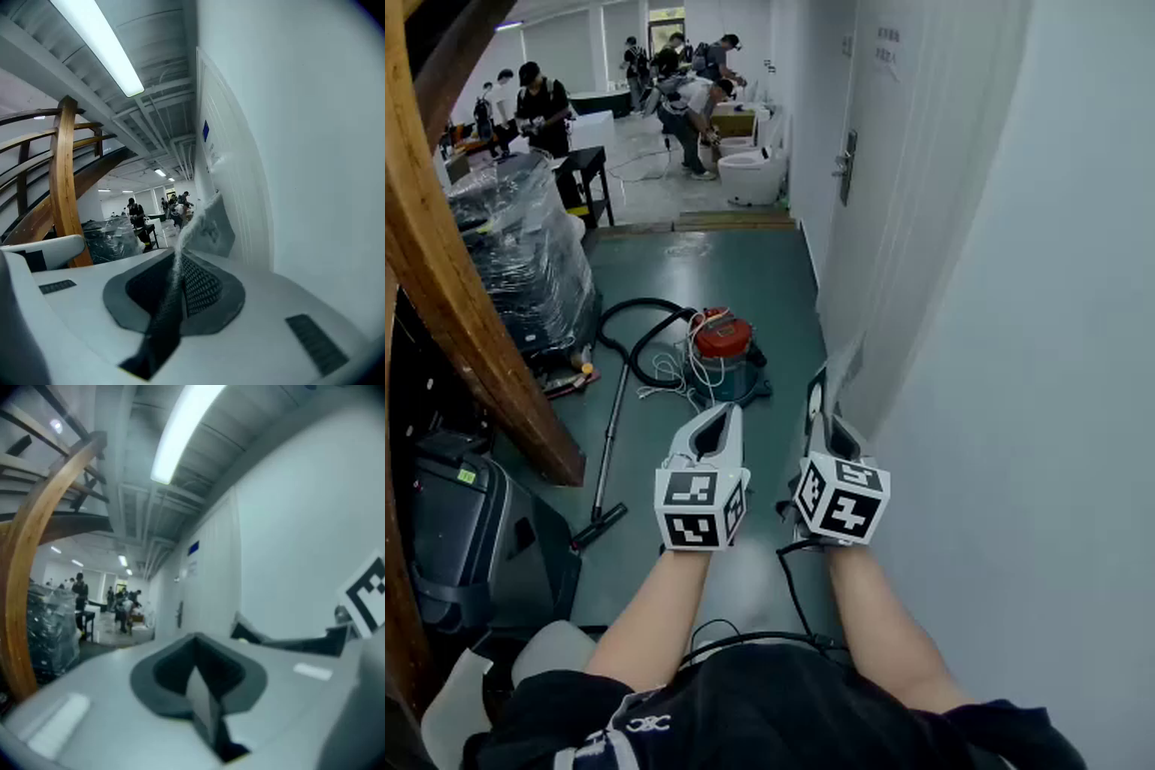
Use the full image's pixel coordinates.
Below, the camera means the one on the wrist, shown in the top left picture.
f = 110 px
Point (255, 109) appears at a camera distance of 38.4 cm.
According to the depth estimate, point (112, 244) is 107.6 cm from the camera.
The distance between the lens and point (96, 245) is 98.8 cm.
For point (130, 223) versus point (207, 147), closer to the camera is point (207, 147).
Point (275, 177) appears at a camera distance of 40.5 cm.
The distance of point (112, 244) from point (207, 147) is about 160.5 cm.
